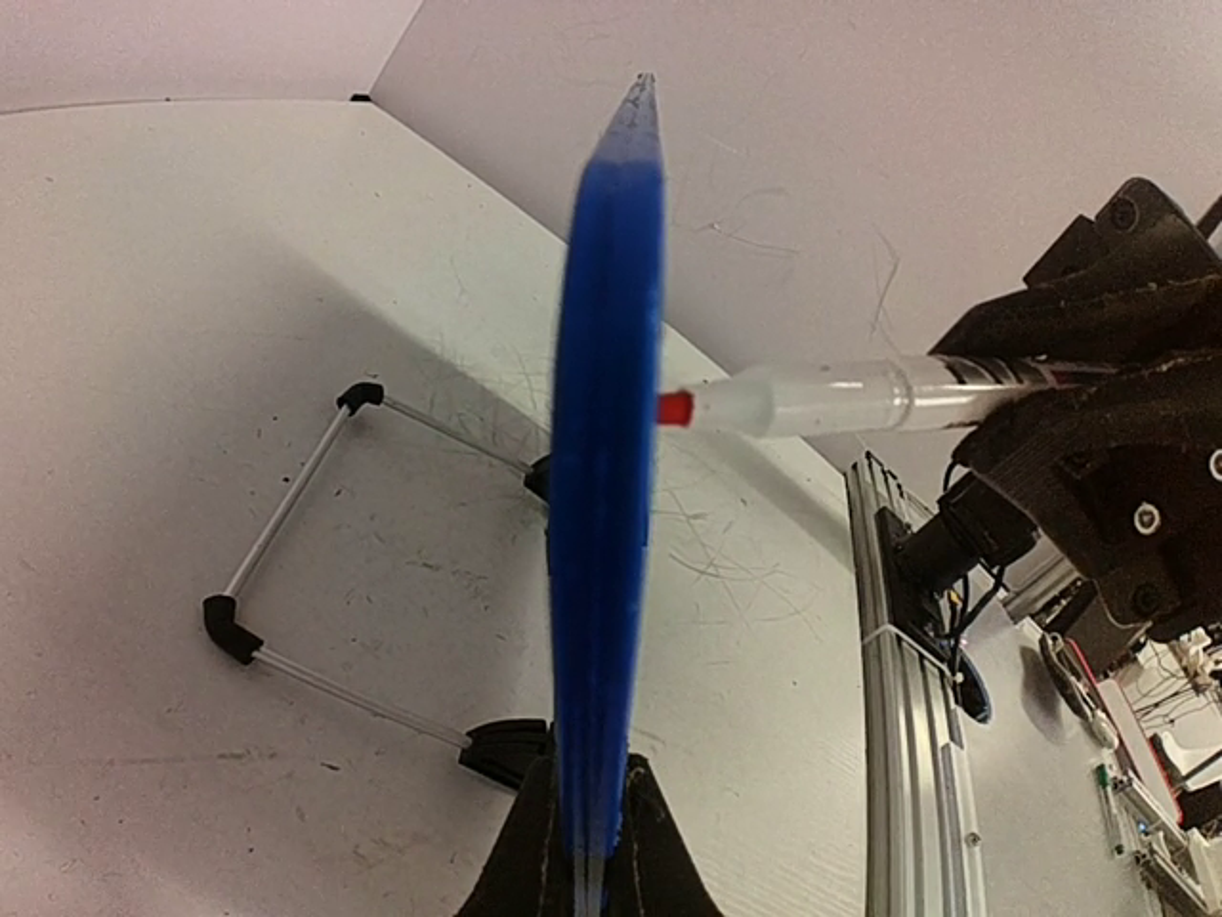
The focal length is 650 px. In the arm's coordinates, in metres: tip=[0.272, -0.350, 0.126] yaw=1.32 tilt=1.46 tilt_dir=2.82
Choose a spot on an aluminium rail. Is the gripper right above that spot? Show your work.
Aluminium rail: pixel (907, 652)
Going straight down, the gripper lands at: (367, 914)
Offset right in the image ~ 0.362 m
Offset up in the image ~ 0.242 m
Image right, in the arm's axes = (cos(yaw), sin(yaw)) = (cos(1.32), sin(1.32)) = (0.248, 0.969)
Image up, in the arm's axes = (-sin(yaw), cos(yaw)) = (-0.969, 0.248)
Move = offset right * image right + offset up * image up = 0.362 * (0.248, 0.969) + 0.242 * (-0.969, 0.248) = (-0.145, 0.411) m
Goal = tip + move = (0.272, -0.350) + (-0.145, 0.411) = (0.127, 0.061) m
Distance to move = sqrt((-0.145)**2 + 0.411**2) = 0.436 m
Lined up (within 0.02 m)? 0.436 >= 0.02, so no
